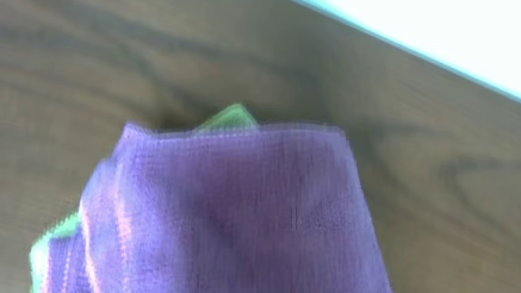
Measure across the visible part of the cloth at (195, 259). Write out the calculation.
True span ~ 17.2 cm
Endpoints: (48, 259), (382, 260)
Apparent span = sqrt((382 - 48)**2 + (260 - 259)**2) = 334 px
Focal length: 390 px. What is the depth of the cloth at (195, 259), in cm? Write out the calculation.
Depth = focal length * true span / apparent span = 390 * 17.2 / 334 = 20.1 cm
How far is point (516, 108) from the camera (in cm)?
37.3
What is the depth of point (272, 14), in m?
0.322
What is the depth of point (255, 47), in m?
0.311
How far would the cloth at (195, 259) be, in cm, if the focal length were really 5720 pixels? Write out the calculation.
Depth = focal length * true span / apparent span = 5720 * 17.2 / 334 = 294.6 cm
